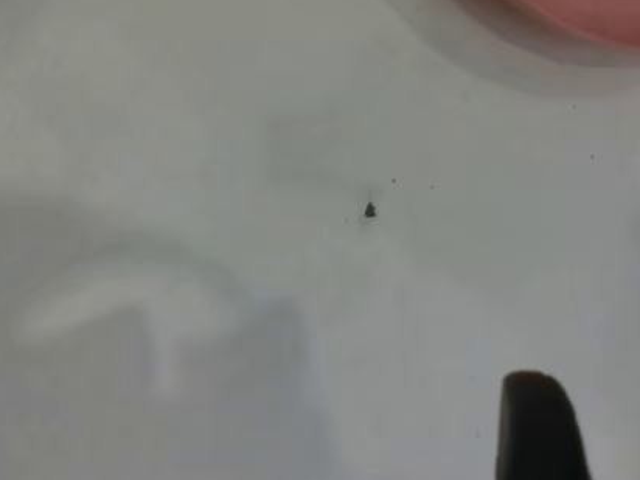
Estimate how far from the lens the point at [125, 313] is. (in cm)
27 centimetres

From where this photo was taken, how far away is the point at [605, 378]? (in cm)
34 centimetres

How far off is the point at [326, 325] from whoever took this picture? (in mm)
295 millimetres

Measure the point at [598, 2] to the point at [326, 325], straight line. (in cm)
15 centimetres

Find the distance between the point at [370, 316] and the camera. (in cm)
30 centimetres

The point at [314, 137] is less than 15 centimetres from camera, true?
no

